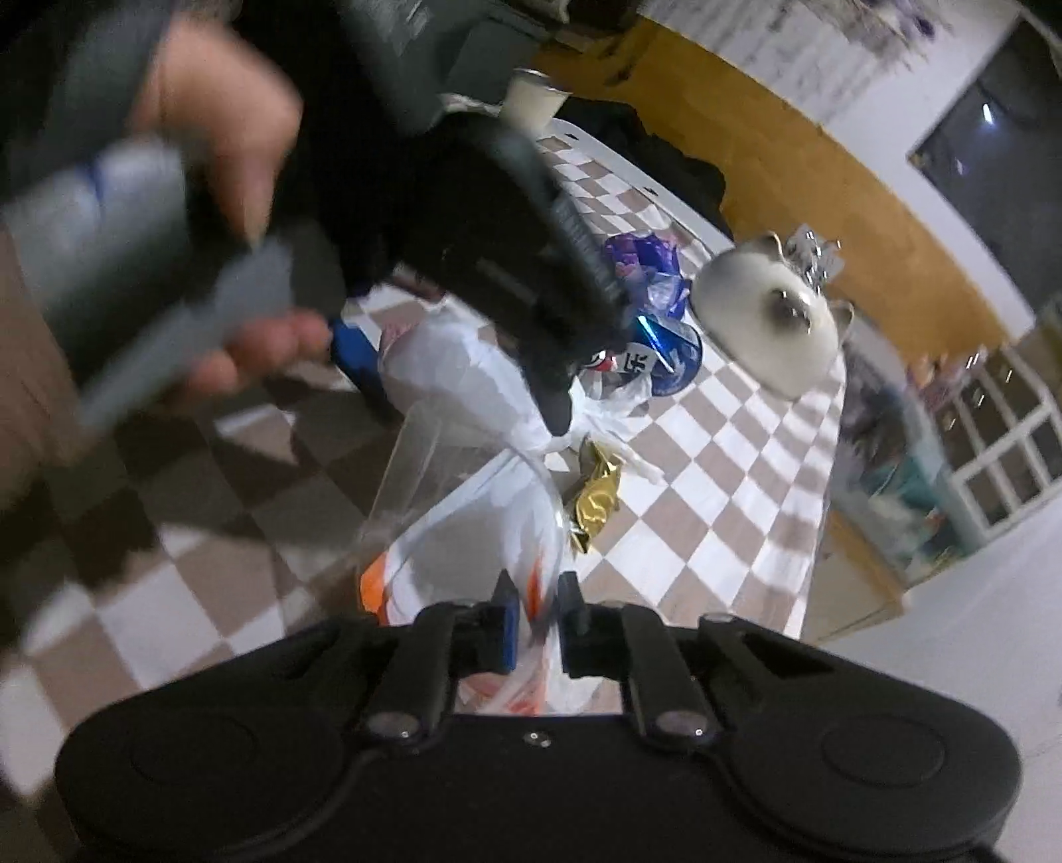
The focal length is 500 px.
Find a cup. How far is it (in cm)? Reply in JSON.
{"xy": [532, 100], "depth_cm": 50.4}
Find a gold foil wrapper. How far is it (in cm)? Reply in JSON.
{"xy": [595, 498], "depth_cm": 24.6}
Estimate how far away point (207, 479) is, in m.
0.175
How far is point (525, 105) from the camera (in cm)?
51.0
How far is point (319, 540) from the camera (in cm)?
18.8
